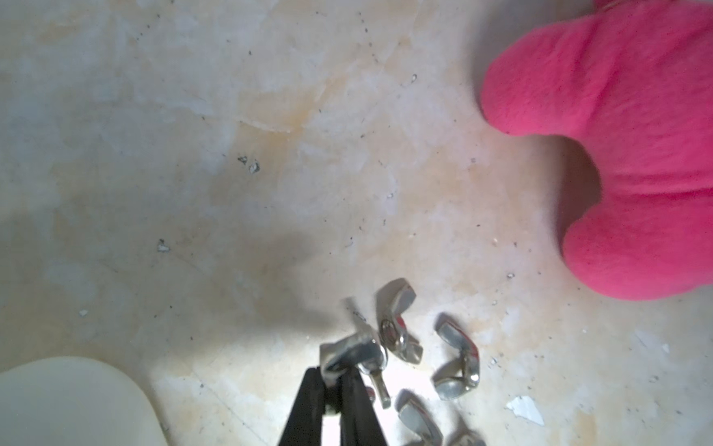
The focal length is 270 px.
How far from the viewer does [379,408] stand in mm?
131

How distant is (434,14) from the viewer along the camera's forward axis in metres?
0.134

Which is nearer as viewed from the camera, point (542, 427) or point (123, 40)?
point (123, 40)

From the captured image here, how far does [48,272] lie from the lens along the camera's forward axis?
0.115 meters

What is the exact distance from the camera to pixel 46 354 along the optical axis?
114 mm

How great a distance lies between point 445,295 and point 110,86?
7.10 inches

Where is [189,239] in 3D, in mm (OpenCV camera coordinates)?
(-77, 7, 121)

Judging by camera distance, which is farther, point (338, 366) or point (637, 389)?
point (637, 389)

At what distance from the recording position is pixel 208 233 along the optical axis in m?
0.122

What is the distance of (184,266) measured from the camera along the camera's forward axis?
121 mm

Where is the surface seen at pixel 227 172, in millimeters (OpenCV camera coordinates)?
(-60, -22, 123)

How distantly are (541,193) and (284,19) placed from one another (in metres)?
0.145

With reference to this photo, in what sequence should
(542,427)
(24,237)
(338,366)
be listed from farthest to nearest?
(542,427) → (24,237) → (338,366)

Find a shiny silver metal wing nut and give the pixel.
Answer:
[356,352]

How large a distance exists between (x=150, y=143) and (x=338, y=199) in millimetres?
89

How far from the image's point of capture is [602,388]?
14.2 centimetres

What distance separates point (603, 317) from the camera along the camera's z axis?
14.2cm

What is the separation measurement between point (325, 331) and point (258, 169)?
7.8cm
